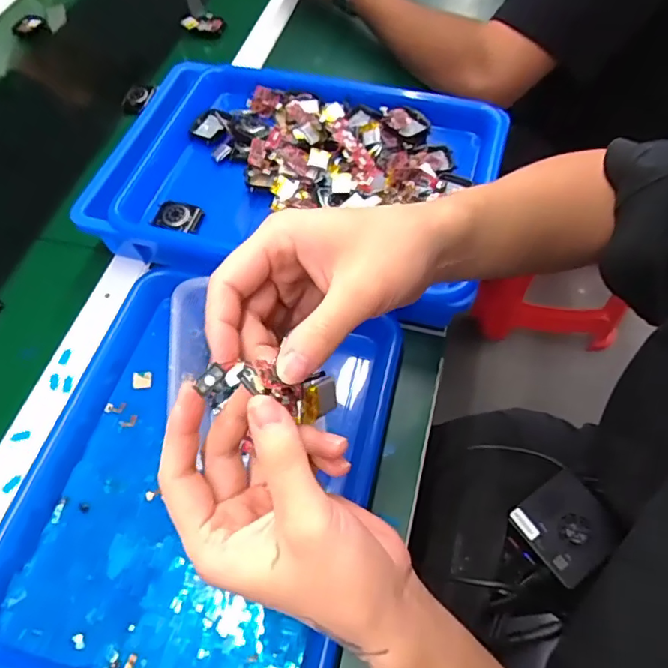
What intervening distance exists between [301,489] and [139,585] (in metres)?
0.223

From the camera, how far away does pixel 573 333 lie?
1.207 metres

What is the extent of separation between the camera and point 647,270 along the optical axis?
1.161ft

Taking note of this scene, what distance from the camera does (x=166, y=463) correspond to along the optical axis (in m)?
0.232

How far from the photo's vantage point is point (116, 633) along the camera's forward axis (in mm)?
352

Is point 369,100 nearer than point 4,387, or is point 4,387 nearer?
point 4,387

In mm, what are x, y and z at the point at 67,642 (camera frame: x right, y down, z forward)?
(-178, 206, 350)

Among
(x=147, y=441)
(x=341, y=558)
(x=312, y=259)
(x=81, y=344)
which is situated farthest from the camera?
(x=81, y=344)

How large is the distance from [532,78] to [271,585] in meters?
0.602

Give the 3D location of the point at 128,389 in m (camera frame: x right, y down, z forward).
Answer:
(-0.177, 0.048, 0.451)

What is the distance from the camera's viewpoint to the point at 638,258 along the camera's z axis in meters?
0.347

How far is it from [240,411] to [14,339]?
0.367 meters

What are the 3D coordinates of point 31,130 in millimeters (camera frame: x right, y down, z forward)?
(-787, -531, 1363)

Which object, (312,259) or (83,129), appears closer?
(312,259)

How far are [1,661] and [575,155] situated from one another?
523 mm

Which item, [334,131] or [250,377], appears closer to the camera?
[250,377]

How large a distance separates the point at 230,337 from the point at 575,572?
13.92 inches

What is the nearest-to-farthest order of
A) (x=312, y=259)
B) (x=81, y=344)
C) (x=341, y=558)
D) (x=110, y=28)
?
(x=341, y=558), (x=312, y=259), (x=81, y=344), (x=110, y=28)

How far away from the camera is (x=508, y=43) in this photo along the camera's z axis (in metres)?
0.547

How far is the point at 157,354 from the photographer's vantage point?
0.466 m

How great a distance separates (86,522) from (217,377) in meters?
0.243

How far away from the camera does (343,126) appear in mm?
522

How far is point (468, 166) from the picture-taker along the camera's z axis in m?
0.566
